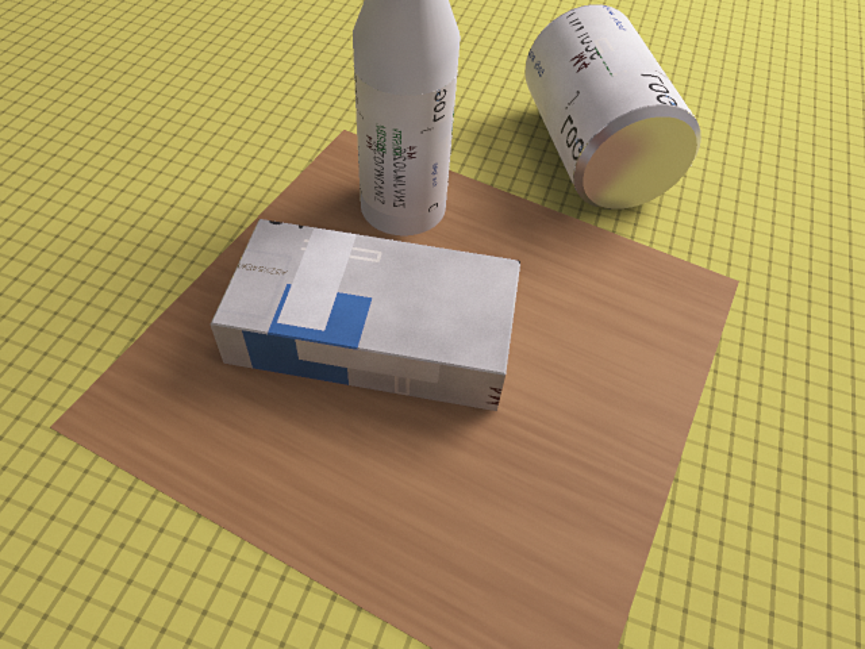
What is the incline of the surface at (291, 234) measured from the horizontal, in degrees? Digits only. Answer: 0
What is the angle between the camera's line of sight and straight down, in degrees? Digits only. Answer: 37
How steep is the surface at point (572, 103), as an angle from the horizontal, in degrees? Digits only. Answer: 60
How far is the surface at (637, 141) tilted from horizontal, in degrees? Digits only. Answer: 90
